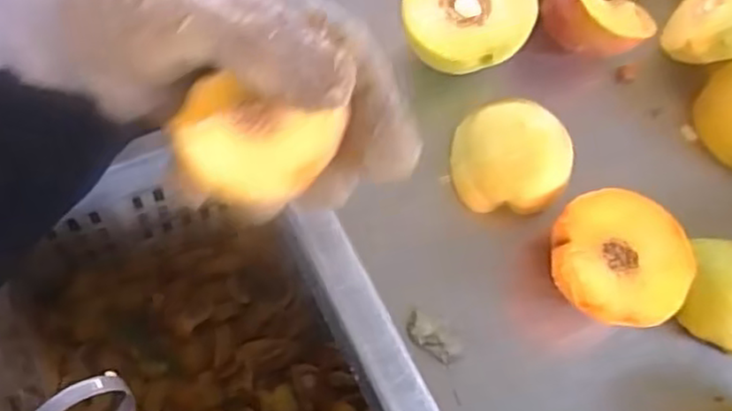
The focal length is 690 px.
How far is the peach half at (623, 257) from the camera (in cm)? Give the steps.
Edge pixels: (550, 260), (697, 260)
Actual span: about 7.2 cm
Span in the image = 697 - 550 = 147 px
Distance from the camera = focal length * actual span / span in the image = 690 * 7.2 / 147 = 33.8 cm
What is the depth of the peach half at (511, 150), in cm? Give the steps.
Edge pixels: (449, 156), (574, 156)
Actual span: about 6.4 cm
Span in the image = 574 - 449 = 125 px
Distance from the camera = focal length * actual span / span in the image = 690 * 6.4 / 125 = 35.3 cm
